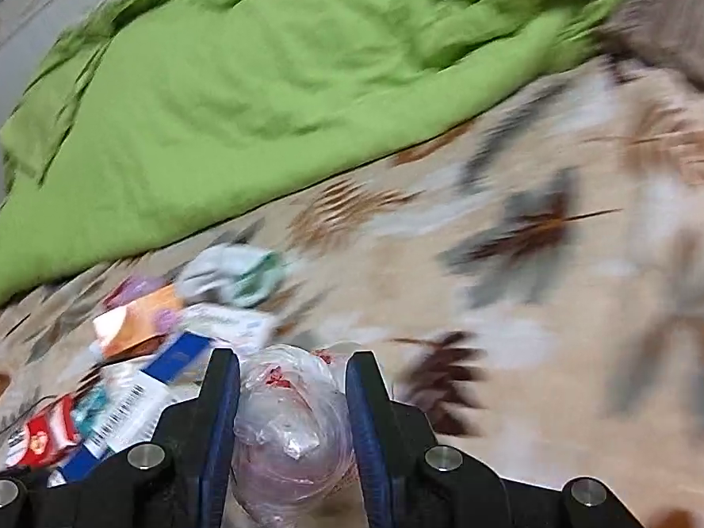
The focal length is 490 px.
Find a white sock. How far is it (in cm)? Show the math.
Position in the image: (235, 269)
Opposite edges: (180, 272), (283, 279)
Span in the image = sqrt((283 - 180)^2 + (279 - 272)^2) = 103 px
Real span: about 10.1 cm
Distance = focal length * real span / span in the image = 490 * 10.1 / 103 = 48.0 cm
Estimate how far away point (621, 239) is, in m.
0.296
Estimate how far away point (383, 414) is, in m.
0.092
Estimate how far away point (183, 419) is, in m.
0.091
